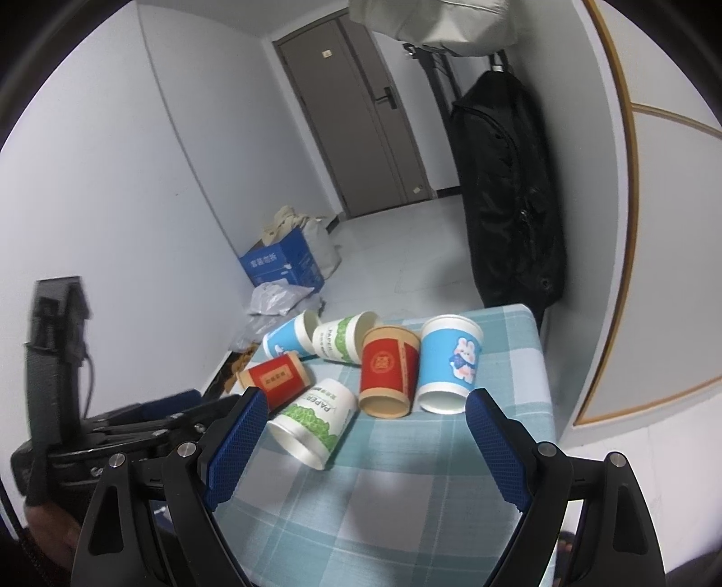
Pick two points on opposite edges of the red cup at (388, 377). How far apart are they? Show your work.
Actual size ≈ 9.8 cm
Endpoints: (386, 418), (392, 325)
Apparent size = sqrt((392 - 386)^2 + (418 - 325)^2) = 93 px
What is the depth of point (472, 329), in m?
0.261
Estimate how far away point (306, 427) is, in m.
0.231
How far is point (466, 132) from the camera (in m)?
0.338
